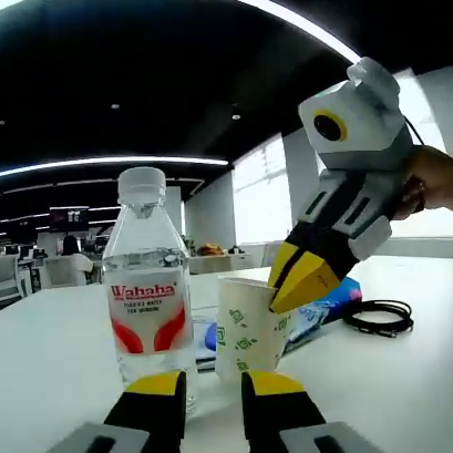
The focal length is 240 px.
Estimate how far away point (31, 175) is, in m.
3.527
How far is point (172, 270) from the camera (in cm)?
13.1
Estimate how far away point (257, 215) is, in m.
4.255
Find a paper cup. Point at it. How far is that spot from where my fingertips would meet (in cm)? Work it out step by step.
Where the fingertips would meet: pixel (215, 352), depth ≈ 12.4 cm
Paper cup: pixel (251, 333), depth ≈ 17.9 cm
Forward = object depth - fingertip depth = 17.9 - 12.4 = 5.5 cm
Right of the fingertips ≈ 2.7 cm
Down from the fingertips ≈ 0.7 cm
Straight-line distance = sqrt(forward^2 + right^2 + down^2) = sqrt(5.5^2 + 2.7^2 + 0.7^2) = 6.2 cm
